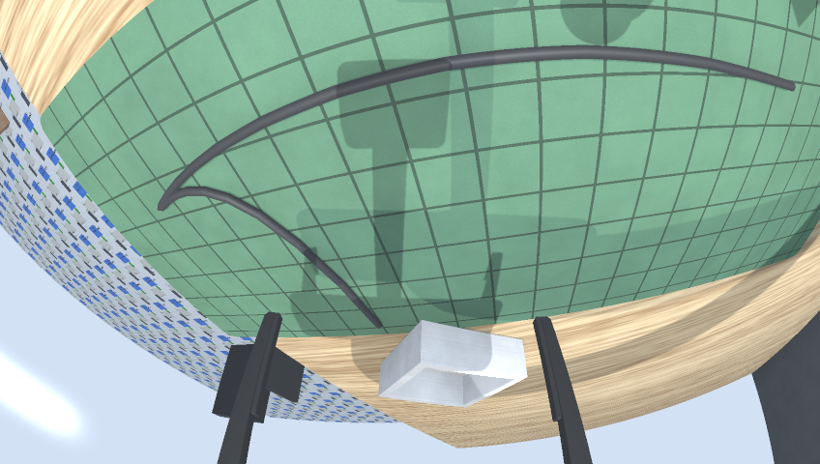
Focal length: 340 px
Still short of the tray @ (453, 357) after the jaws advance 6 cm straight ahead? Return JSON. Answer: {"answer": false}
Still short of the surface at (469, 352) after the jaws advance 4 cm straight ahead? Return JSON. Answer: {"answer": true}
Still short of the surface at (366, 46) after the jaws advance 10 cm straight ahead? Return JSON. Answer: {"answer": false}
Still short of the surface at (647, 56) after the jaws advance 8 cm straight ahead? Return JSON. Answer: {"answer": false}
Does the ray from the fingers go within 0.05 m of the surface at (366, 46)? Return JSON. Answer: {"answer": false}
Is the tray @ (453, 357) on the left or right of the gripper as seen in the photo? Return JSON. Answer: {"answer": "right"}
